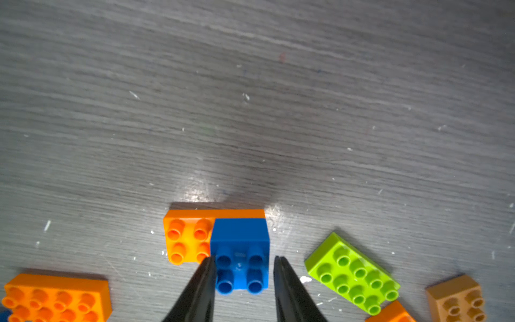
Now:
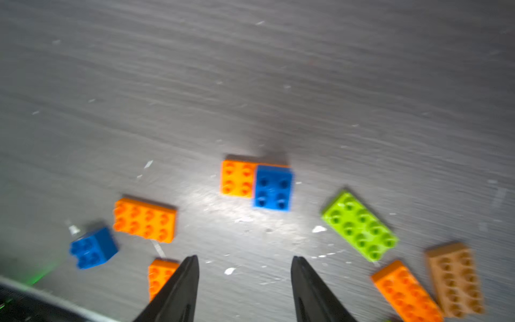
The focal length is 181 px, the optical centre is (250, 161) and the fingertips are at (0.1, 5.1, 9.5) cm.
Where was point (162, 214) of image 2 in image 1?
[83, 293]
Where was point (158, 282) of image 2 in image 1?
out of view
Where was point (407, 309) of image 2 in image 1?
out of view
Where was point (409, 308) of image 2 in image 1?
out of view
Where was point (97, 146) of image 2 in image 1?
out of view
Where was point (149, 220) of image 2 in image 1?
[65, 303]
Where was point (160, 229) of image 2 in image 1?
[85, 312]
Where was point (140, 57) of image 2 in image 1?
out of view
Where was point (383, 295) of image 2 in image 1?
out of view
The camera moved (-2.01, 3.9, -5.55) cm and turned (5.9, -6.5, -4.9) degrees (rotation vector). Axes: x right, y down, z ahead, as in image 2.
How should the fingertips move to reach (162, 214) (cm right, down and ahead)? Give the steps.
In image 1: (83, 293)
Lens distortion: small
Without the rotation = (83, 293) rotated by (-5.9, 6.5, 4.9) degrees = (96, 295)
Parallax in y = 295 - 214 = 81 px
Pixels from centre = 295 - 161 = 134 px
Depth = (focal length × move down - pixels from centre × move ahead) / parallax = (181 × 3.9 - 134 × (-5.55)) / 81 = (705.9 - (-743.7)) / 81 = 1449.6 / 81 = 17.9 cm
Right of the camera ≈ -8.7 cm
Down from the camera ≈ 4.8 cm
Offset = (right, down, depth) - fingertips = (-8.7, 4.8, 17.9) - (0.1, 5.1, 9.5) = (-8.8, -0.3, 8.4) cm
Is that point where the fingertips would close? no
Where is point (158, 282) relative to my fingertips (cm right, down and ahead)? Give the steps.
In image 1: out of view, so can't triangulate
Estimated depth ≈ 20.2 cm
Right of the camera ≈ -10.3 cm
Down from the camera ≈ 12.6 cm
Offset = (right, down, depth) - fingertips = (-10.3, 12.6, 20.2) - (0.1, 5.1, 9.5) = (-10.4, 7.5, 10.7) cm
Is that point where the fingertips would close? no
